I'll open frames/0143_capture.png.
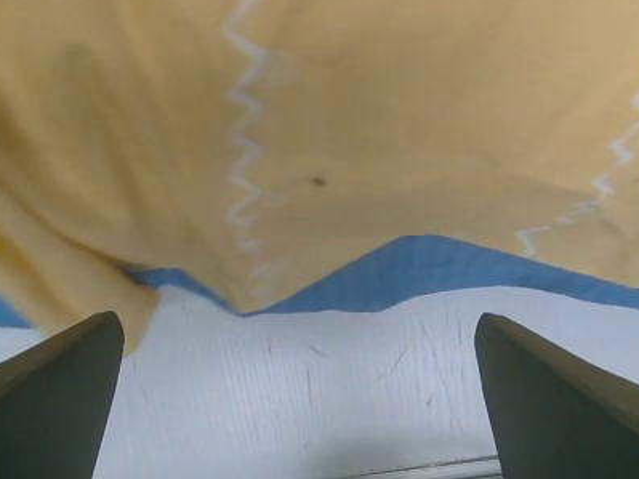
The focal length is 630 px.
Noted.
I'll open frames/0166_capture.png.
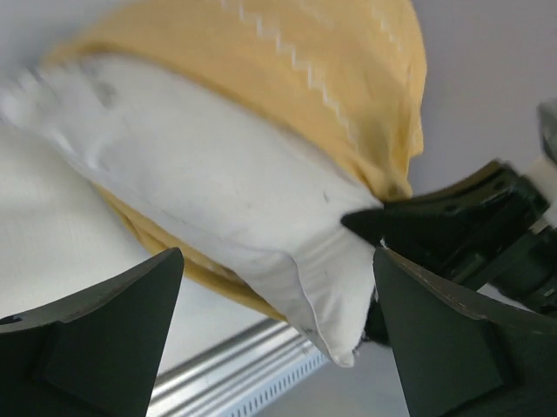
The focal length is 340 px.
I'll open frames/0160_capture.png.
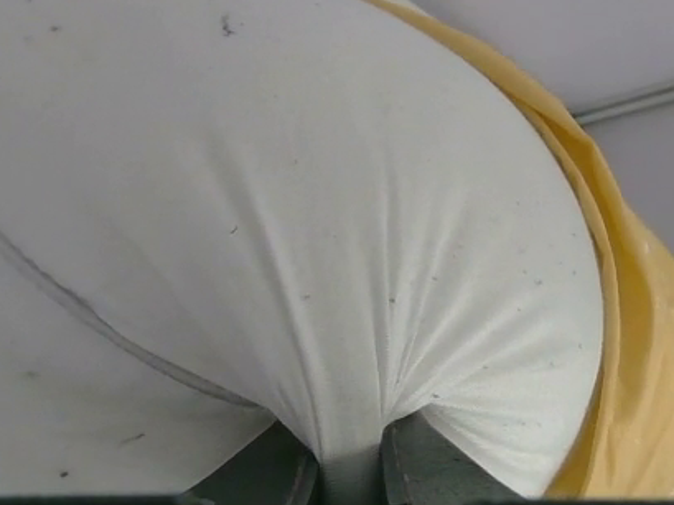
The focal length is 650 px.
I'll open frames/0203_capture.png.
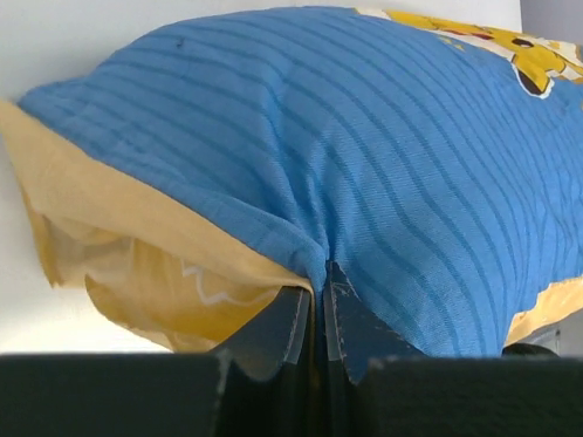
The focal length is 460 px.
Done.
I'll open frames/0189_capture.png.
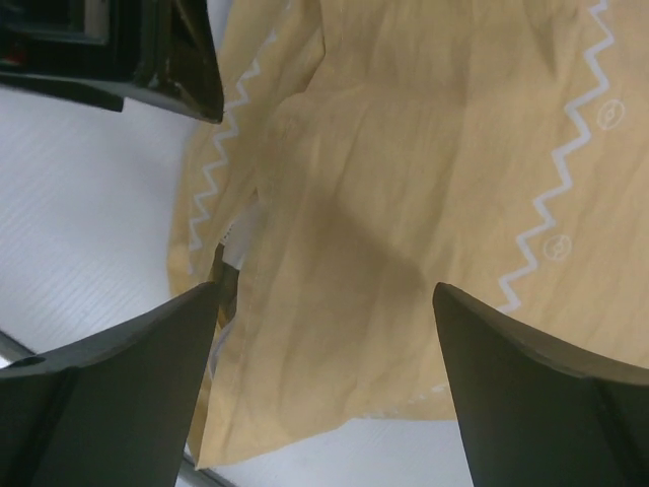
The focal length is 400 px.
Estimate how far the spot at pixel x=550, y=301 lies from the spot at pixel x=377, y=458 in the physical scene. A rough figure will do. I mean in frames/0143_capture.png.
~0.14 meters.
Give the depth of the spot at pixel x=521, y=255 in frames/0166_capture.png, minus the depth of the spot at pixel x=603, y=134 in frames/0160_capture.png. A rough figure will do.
-0.84 meters.
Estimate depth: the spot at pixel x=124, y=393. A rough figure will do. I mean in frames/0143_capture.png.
~0.37 meters.
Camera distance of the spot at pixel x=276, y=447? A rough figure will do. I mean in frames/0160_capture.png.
~0.09 meters.
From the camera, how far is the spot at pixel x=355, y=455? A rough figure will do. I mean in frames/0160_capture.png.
~0.10 meters.
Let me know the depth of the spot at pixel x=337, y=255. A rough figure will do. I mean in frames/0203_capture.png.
~0.16 meters.
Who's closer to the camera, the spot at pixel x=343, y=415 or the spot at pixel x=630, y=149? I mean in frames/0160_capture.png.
The spot at pixel x=343, y=415.
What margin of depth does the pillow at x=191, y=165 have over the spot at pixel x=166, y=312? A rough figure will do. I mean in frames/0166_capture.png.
~0.10 meters.
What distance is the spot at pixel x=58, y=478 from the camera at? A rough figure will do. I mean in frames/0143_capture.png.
~0.11 meters.
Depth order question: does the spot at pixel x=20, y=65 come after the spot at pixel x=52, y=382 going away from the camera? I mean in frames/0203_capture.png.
Yes.
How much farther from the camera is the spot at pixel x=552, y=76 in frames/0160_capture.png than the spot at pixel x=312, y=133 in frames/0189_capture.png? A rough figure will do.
0.81 meters.
